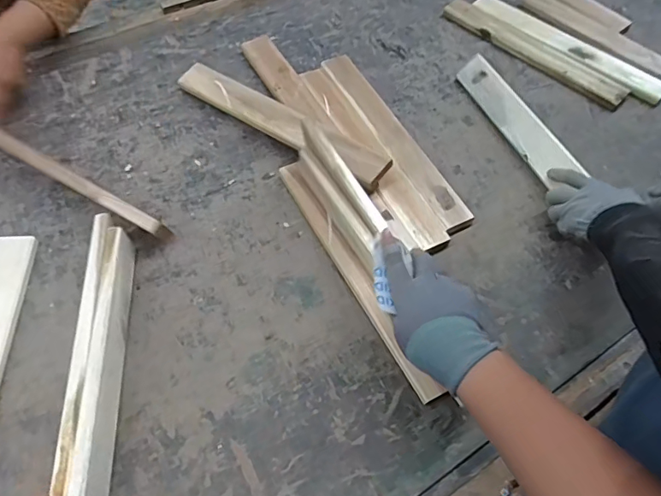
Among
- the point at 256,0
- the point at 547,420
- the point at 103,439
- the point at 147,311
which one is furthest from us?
the point at 256,0

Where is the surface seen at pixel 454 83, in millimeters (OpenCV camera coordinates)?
(212, -281, 848)

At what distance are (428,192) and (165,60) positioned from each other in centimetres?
50.0

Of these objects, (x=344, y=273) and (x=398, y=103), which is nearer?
(x=344, y=273)

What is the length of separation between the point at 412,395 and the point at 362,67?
57.0 centimetres

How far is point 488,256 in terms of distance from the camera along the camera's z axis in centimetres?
65.0

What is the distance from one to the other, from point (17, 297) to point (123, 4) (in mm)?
2247

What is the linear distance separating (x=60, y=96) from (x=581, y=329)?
811mm

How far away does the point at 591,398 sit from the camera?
1.748 ft

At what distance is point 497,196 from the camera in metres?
0.713

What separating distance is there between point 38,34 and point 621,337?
2.972 ft

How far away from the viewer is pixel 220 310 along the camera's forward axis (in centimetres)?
59.9

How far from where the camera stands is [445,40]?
914 mm

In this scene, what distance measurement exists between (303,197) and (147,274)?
8.90 inches

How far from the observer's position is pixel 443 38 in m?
0.918

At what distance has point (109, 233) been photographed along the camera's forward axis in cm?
58.6

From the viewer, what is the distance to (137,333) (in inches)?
22.56

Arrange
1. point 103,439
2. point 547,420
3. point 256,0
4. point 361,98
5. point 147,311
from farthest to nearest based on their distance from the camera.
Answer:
point 256,0, point 361,98, point 147,311, point 103,439, point 547,420

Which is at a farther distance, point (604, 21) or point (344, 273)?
point (604, 21)

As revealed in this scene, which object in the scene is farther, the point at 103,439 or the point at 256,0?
the point at 256,0

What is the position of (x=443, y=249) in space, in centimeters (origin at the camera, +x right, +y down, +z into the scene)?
(14.9, 0.2, 65.6)

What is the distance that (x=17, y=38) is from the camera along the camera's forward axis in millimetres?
726

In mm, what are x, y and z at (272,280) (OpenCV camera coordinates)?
(-73, 40, 624)
